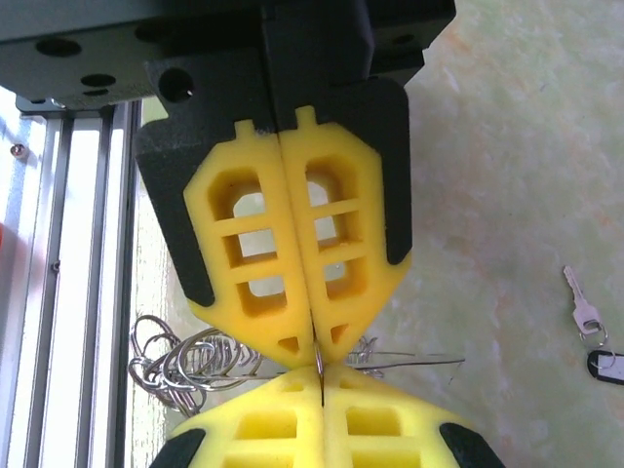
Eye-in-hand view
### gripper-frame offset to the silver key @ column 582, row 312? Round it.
right 20 cm, then down 10 cm, then forward 17 cm

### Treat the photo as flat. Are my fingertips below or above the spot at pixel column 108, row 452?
above

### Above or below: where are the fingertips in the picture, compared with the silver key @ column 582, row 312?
below

